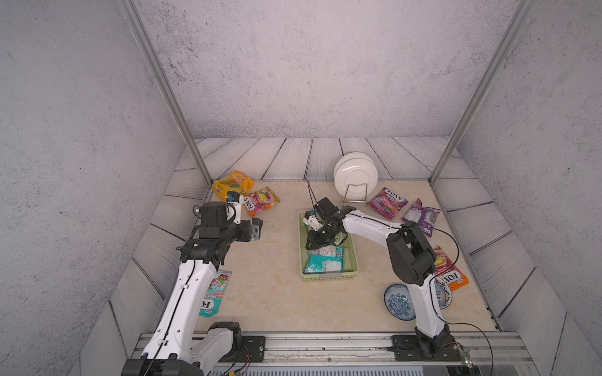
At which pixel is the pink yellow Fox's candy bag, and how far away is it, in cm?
(255, 202), 112.1 cm
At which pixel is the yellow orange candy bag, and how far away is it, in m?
(237, 182), 1.174 m
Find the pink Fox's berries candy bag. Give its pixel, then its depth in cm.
(387, 203), 111.0 cm
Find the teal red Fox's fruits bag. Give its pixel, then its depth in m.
(212, 301), 0.826 m
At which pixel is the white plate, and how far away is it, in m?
(356, 174), 1.040 m
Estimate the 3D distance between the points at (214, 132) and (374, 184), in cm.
75.4
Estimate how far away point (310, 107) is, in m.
0.970
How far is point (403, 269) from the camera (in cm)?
55.5
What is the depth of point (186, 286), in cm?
46.0
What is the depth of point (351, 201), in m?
1.128
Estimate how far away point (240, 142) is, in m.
1.096
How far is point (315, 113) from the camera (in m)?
0.993
